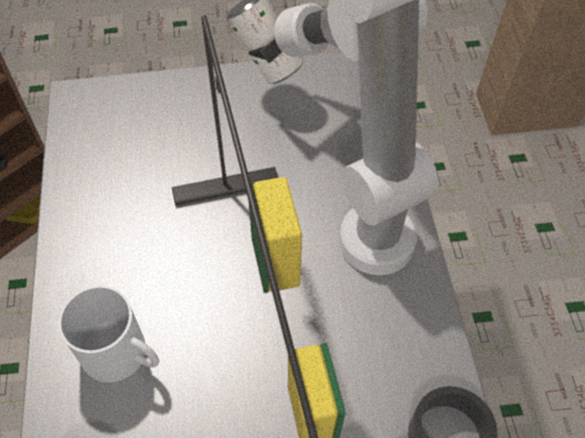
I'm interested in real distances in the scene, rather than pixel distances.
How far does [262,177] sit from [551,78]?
4.150 ft

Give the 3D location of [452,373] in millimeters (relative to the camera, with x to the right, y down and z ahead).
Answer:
(202, 195, 888)

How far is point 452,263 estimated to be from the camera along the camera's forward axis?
192.9cm

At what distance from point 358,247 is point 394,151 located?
0.197 metres

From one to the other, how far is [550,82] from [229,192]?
1.317m

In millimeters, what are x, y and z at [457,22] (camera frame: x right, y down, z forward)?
(574, -687, 2449)

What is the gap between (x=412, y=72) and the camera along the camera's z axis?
0.725m

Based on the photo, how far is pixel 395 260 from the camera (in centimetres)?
93.7

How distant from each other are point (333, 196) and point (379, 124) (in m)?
0.281

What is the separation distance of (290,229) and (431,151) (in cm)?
158.9

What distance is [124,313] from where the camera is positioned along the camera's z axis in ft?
2.917

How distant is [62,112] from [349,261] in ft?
1.767

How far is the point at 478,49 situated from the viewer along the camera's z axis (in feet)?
7.801

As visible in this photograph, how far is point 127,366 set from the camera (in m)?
0.858

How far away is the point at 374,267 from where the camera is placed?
942 mm

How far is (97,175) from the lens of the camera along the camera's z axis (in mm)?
1052

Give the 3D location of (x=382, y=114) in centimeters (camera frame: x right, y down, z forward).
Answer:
(9.7, -11.3, 75.2)

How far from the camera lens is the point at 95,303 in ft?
2.847
